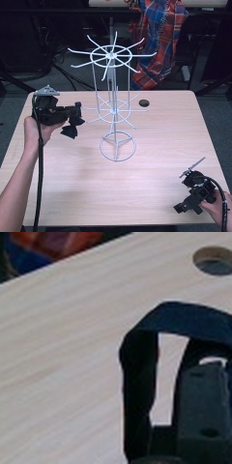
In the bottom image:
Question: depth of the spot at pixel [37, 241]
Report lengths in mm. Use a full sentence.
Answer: Seen from the camera, the spot at pixel [37, 241] lies at a depth of 1000 millimetres.

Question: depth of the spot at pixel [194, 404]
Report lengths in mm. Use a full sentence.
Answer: Seen from the camera, the spot at pixel [194, 404] lies at a depth of 92 millimetres.

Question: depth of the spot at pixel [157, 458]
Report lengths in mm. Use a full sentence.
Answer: Seen from the camera, the spot at pixel [157, 458] lies at a depth of 78 millimetres.

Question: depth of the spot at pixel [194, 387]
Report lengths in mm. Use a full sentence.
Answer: Seen from the camera, the spot at pixel [194, 387] lies at a depth of 100 millimetres.

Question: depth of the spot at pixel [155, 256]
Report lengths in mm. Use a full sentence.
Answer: Seen from the camera, the spot at pixel [155, 256] lies at a depth of 491 millimetres.

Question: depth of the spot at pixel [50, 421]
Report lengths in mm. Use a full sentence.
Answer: Seen from the camera, the spot at pixel [50, 421] lies at a depth of 358 millimetres.

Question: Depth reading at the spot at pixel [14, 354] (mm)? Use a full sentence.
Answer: The z-distance from the camera to the spot at pixel [14, 354] is 404 millimetres.

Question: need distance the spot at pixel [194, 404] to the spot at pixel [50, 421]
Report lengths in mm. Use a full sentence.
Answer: The segment joining the spot at pixel [194, 404] and the spot at pixel [50, 421] has a length of 276 millimetres.

